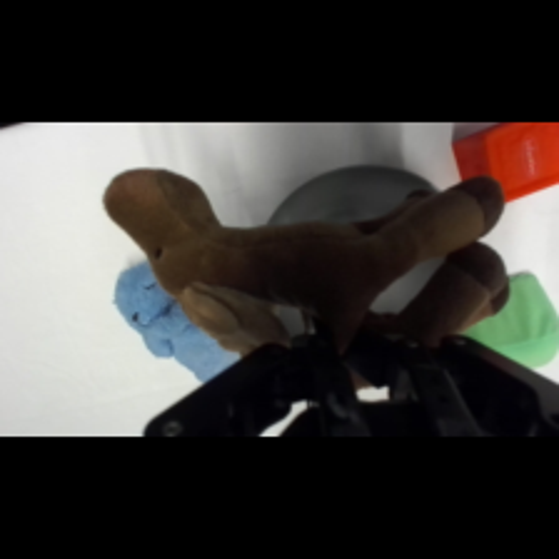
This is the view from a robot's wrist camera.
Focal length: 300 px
The straight-line distance between the surface at (41,328) and the surface at (111,313) is 9.5 centimeters.
From where the picture was taken, the surface at (522,233) is about 28.4 centimeters away.
For the surface at (66,330) versus the surface at (510,198), the deeper object is the surface at (66,330).
